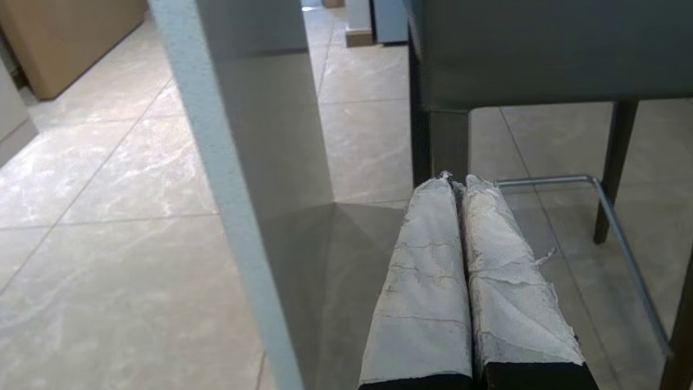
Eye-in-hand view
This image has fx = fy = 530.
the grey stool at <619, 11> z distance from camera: 47.4 cm.
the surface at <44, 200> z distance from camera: 155.6 cm.
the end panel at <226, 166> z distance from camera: 60.4 cm.
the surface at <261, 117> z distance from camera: 70.7 cm.
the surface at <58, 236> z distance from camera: 140.1 cm.
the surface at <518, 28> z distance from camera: 48.8 cm.
